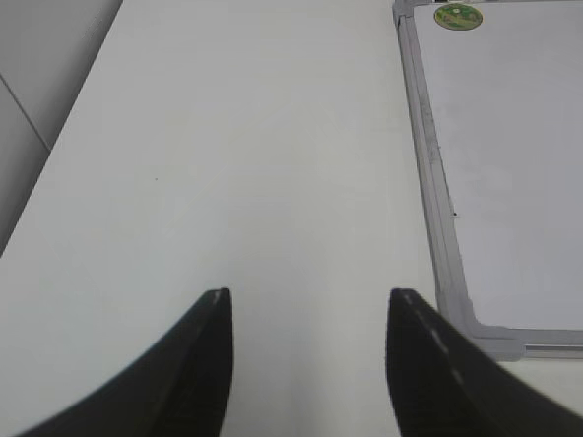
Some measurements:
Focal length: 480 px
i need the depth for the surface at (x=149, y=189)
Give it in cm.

43.6 centimeters.

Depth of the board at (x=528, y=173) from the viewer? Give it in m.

0.428 meters.

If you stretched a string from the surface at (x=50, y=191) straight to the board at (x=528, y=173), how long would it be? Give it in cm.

42.5 centimeters.

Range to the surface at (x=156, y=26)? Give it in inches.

23.1 inches.

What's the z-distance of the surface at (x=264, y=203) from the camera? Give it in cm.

42.2 centimeters.

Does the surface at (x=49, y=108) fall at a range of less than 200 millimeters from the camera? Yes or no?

No.

